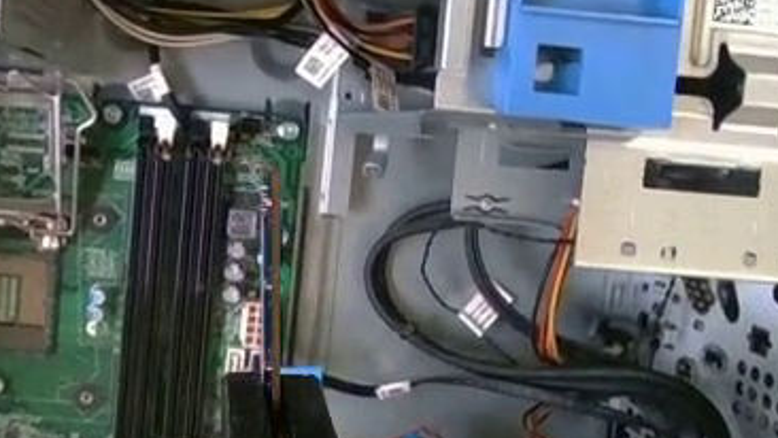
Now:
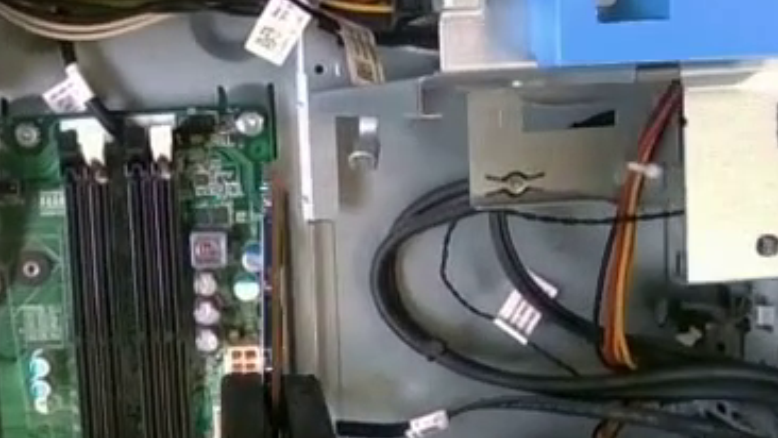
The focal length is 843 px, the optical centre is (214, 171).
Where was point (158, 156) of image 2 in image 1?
[215, 144]
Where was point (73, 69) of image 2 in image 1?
[156, 67]
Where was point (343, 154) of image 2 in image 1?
[358, 164]
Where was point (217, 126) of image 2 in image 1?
[262, 129]
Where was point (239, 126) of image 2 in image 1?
[279, 131]
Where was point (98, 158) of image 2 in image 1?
[168, 139]
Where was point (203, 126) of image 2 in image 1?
[251, 127]
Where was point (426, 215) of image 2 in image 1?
[415, 223]
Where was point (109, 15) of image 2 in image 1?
[190, 30]
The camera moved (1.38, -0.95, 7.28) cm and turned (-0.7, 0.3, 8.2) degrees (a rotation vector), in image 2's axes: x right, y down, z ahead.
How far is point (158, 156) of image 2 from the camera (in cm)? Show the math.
Match in image 1: (215, 144)
Lens distortion: small
With the camera's turn undone = (215, 144) rotated by (0.7, -0.3, -8.2) degrees = (206, 134)
Parallax in x = 206 − 158 = 48 px
Pixels from centre = 206 − 214 = -8 px
Depth = (focal length × move right − pixels from centre × move ahead) / parallax = (843 × 1.38 − (-8) × 7.28) / 48 = (1163.34 − (-58.24)) / 48 = 1221.58 / 48 = 25.4 cm
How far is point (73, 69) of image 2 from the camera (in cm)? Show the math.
Match in image 1: (156, 67)
Lens distortion: small
With the camera's turn undone = (156, 67) rotated by (0.7, -0.3, -8.2) degrees = (136, 66)
Parallax in x = 136 − 73 = 63 px
Pixels from centre = 136 − 214 = -78 px
Depth = (focal length × move right − pixels from centre × move ahead) / parallax = (843 × 1.38 − (-78) × 7.28) / 63 = (1163.34 − (-567.84)) / 63 = 1731.18 / 63 = 27.5 cm
